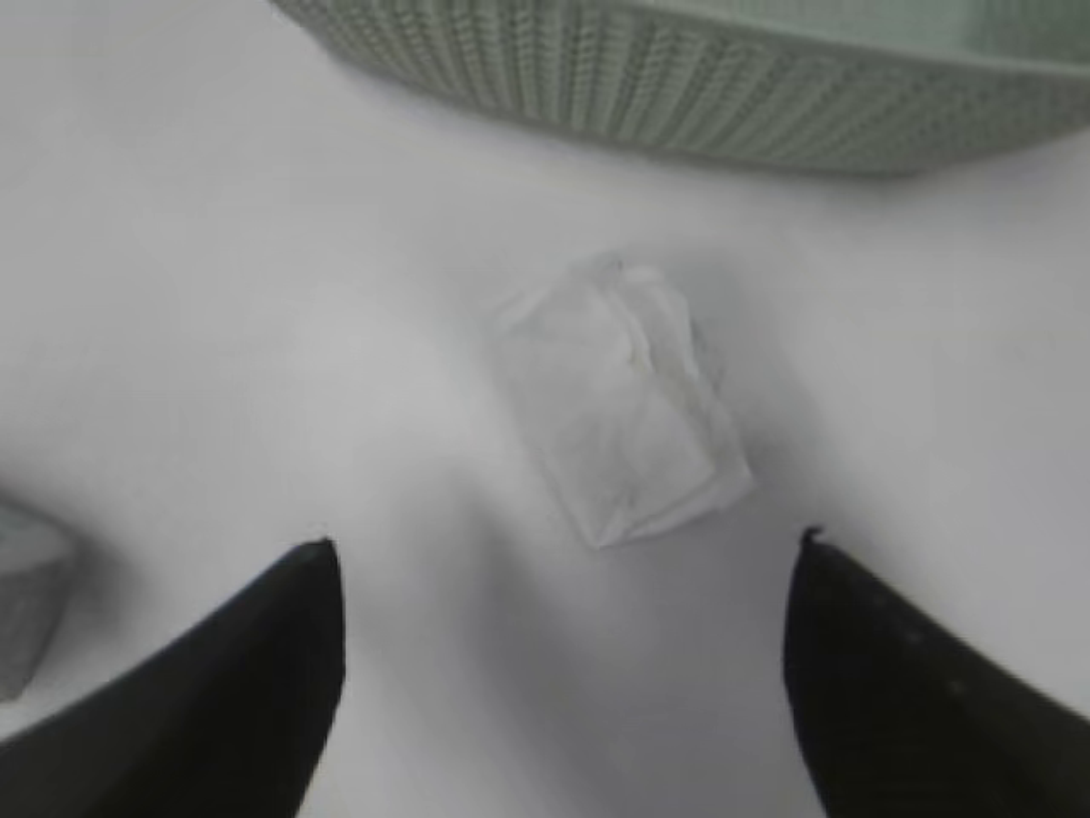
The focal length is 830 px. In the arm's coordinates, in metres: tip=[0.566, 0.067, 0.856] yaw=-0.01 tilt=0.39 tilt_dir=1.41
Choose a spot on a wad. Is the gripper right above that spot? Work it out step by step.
Wad: pixel (622, 418)
Where the gripper would land: (538, 522)
Gap right in the image ≈ 0.019 m
Gap up in the image ≈ 0.027 m
Image right, in the arm's axes = (cos(yaw), sin(yaw)) = (cos(-0.01), sin(-0.01)) = (1.000, -0.010)
Image up, in the arm's axes = (-sin(yaw), cos(yaw)) = (0.010, 1.000)
Move = gap right * image right + gap up * image up = 0.019 * (1.000, -0.010) + 0.027 * (0.010, 1.000) = (0.019, 0.027) m
Target = tip + move = (0.566, 0.067) + (0.019, 0.027) = (0.585, 0.094) m
Distance to move = sqrt(0.019^2 + 0.027^2) = 0.033 m
Lined up (within 0.02 m)? 0.033 >= 0.02, so no
